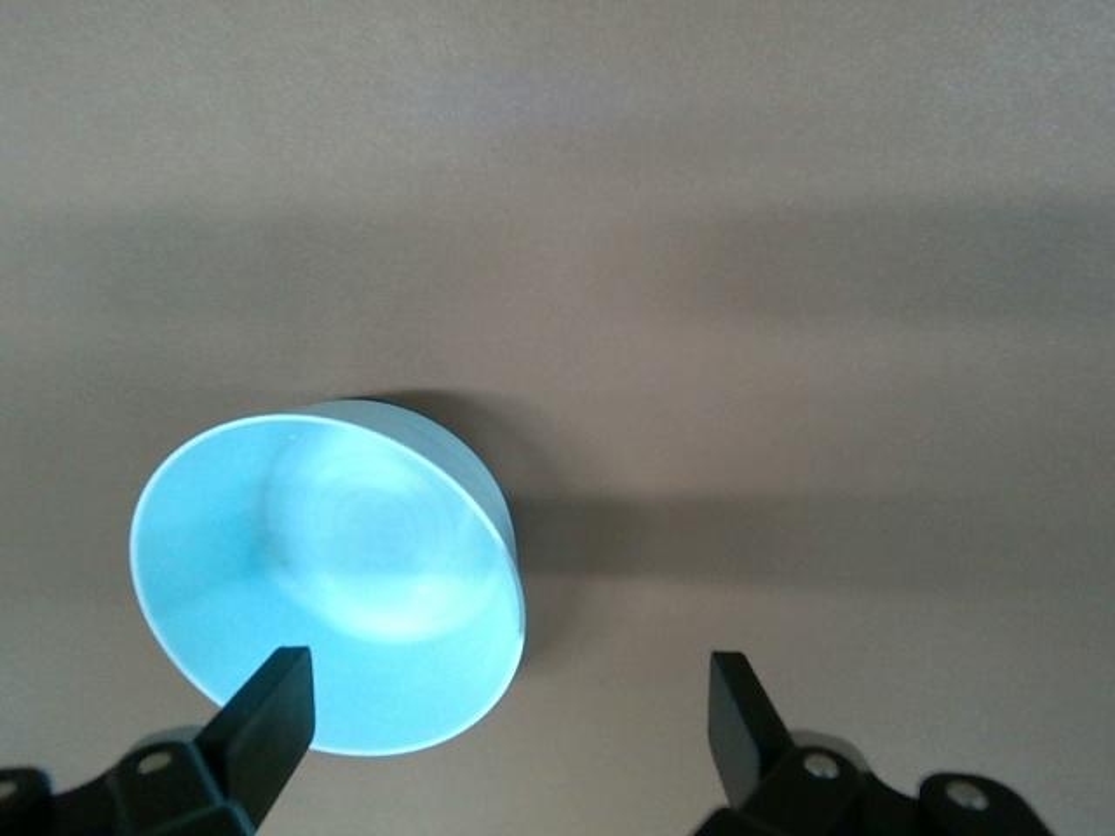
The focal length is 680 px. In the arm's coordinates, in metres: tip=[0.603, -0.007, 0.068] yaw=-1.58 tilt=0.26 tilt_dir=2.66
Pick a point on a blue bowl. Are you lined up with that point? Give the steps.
Blue bowl: at (338, 526)
Spot straight below the gripper: (551, 528)
Offset right in the image: about -0.075 m
Offset up in the image: about -0.003 m
Image right, in the arm's axes = (cos(yaw), sin(yaw)) = (cos(-1.58), sin(-1.58)) = (-0.009, -1.000)
Image up, in the arm's axes = (-sin(yaw), cos(yaw)) = (1.000, -0.009)
Move = offset right * image right + offset up * image up = -0.075 * (-0.009, -1.000) + (-0.003) * (1.000, -0.009) = (-0.002, 0.075) m
Target = tip + move = (0.603, -0.007) + (-0.002, 0.075) = (0.601, 0.068) m
Distance to move = sqrt((-0.002)^2 + 0.075^2) = 0.075 m
Lined up (within 0.02 m)? 0.075 >= 0.02, so no
